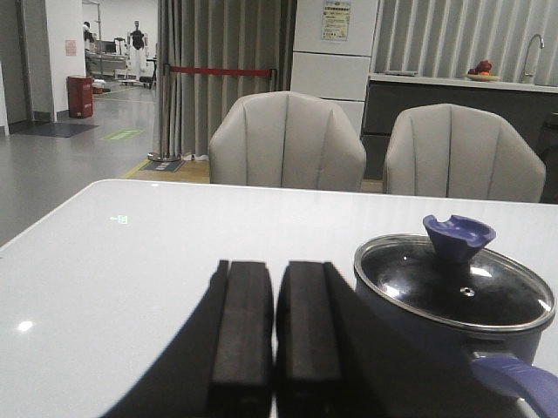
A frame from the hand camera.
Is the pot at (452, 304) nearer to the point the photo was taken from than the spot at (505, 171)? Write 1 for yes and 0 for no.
1
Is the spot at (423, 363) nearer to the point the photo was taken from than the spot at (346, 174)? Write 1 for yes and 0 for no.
1
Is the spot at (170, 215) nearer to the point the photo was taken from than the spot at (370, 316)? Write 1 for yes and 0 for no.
0
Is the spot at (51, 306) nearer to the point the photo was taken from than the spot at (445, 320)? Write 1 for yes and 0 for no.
0
